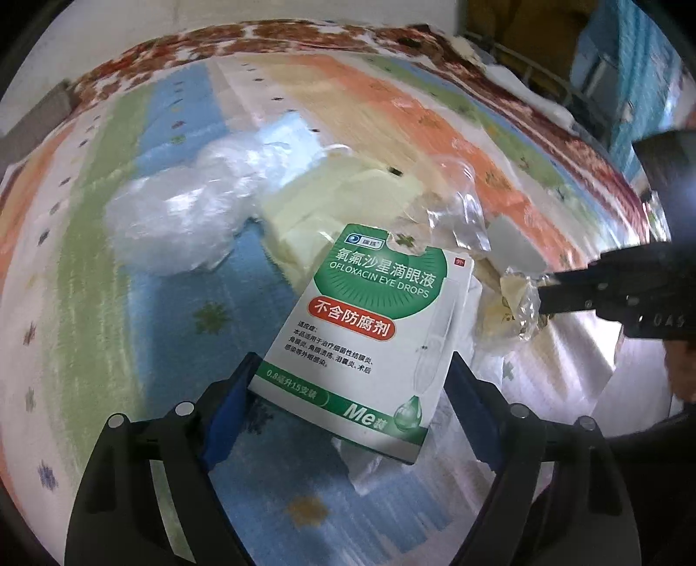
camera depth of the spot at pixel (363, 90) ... 35.7 cm
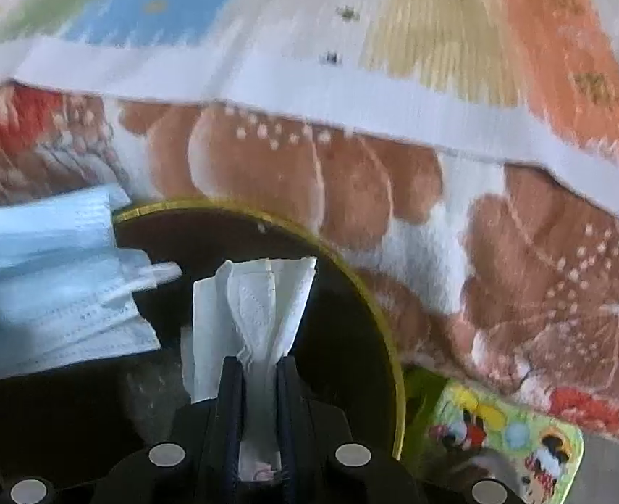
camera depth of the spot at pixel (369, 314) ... 24.2 cm
